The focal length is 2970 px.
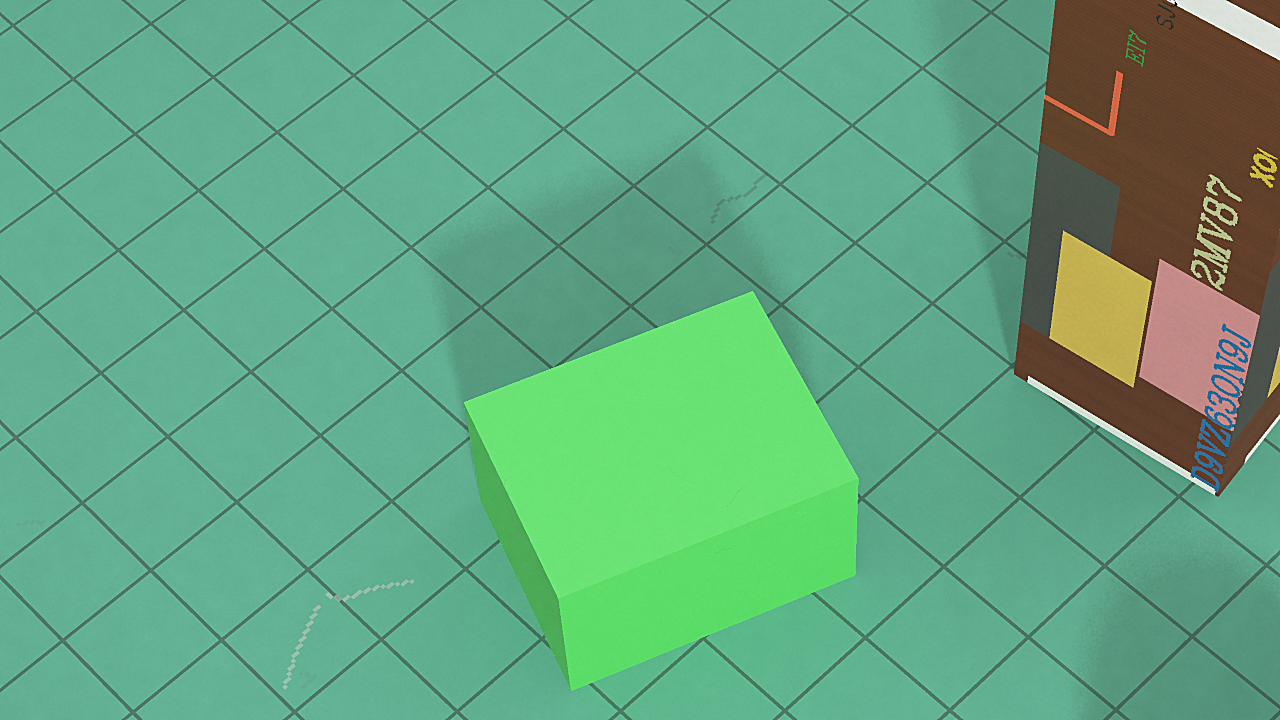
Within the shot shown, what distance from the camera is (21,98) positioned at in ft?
1.569

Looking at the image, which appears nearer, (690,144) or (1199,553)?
(1199,553)

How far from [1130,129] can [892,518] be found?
77 mm

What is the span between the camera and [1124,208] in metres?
0.391

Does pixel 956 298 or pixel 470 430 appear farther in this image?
pixel 956 298

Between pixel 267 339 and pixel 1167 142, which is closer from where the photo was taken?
pixel 1167 142

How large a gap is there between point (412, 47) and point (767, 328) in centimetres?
9.7

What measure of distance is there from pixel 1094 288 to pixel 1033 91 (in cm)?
6.9

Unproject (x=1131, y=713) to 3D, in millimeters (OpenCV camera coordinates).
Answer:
(68, 49, 409)

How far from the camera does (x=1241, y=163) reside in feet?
1.207

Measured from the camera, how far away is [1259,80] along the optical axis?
0.354 meters

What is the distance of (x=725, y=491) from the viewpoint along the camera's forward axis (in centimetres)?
40.1

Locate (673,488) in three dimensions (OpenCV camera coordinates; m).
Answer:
(0.005, 0.017, 0.401)

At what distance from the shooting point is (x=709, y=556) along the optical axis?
40.1 cm

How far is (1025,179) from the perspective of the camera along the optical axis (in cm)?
46.0

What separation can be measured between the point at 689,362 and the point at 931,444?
0.044 meters

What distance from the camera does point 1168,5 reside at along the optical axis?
355 mm

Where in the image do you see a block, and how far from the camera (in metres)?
[664, 488], 0.401 metres
